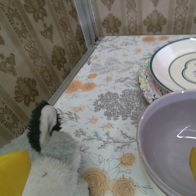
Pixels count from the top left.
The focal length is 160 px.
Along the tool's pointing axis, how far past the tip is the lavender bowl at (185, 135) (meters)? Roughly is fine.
0.08 meters
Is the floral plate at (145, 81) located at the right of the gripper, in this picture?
yes
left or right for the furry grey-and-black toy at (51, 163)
left
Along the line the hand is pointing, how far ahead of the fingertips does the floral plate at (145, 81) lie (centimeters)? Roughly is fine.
22 centimeters
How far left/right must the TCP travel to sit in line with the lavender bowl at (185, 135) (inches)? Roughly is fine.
right by 4 inches
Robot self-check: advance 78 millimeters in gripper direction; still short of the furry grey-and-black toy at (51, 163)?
no
